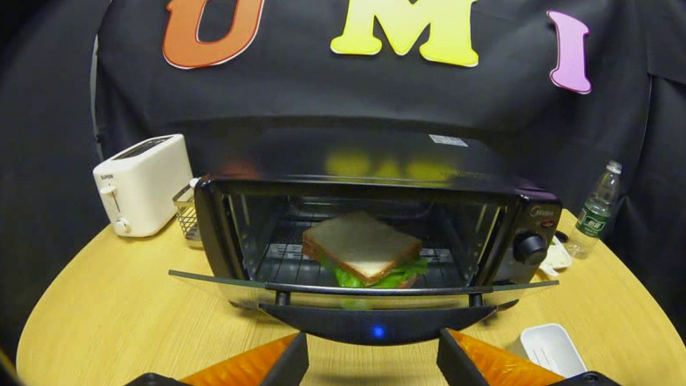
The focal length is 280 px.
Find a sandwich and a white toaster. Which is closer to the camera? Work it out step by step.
Sandwich: pixel (370, 258), depth ≈ 26.6 cm
White toaster: pixel (142, 175), depth ≈ 31.4 cm
Depths: 26.6 < 31.4
Answer: sandwich
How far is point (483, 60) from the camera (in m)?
0.476
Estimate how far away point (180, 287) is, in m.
0.290
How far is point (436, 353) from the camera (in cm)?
25.4
